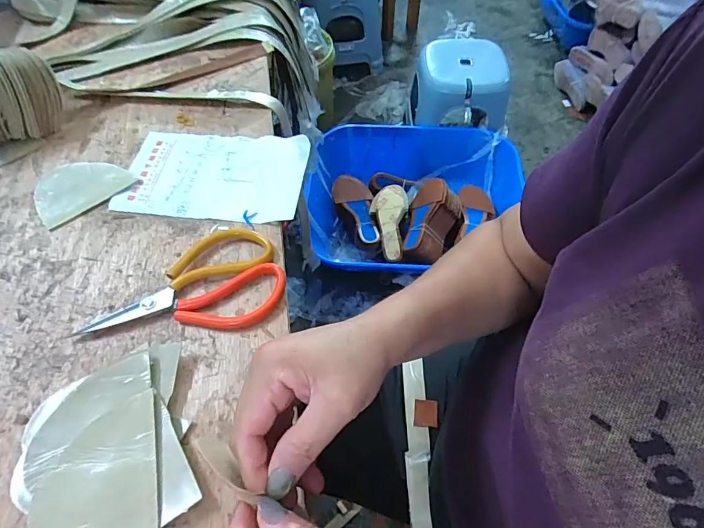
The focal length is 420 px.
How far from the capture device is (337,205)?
1225 mm

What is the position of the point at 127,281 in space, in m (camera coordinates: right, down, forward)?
(-0.222, 0.017, 0.417)

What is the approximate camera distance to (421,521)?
1.405ft

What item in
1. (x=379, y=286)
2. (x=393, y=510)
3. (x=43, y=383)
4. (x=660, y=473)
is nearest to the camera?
(x=660, y=473)

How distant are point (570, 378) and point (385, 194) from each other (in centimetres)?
99.7

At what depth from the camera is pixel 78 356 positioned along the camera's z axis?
376mm

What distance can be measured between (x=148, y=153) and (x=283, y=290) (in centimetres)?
26.5

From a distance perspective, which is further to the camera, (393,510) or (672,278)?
(393,510)

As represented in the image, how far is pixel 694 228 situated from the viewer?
0.18 metres

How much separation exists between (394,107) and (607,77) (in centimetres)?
73.3

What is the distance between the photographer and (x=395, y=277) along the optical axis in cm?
119.5

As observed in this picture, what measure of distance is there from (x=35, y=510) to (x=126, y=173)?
34.4cm

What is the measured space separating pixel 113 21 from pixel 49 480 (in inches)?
26.89

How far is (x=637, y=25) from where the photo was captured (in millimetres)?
1282

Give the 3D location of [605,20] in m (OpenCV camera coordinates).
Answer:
(0.832, -0.799, 1.386)

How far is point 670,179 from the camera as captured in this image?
0.19m

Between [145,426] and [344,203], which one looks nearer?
[145,426]

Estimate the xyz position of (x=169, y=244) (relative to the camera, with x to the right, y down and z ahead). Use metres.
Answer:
(-0.190, -0.020, 0.439)

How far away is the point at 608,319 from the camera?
0.20 metres

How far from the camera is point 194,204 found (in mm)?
469

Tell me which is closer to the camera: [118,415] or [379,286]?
[118,415]

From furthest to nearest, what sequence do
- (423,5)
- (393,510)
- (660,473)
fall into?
(423,5)
(393,510)
(660,473)

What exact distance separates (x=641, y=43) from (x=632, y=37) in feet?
0.33
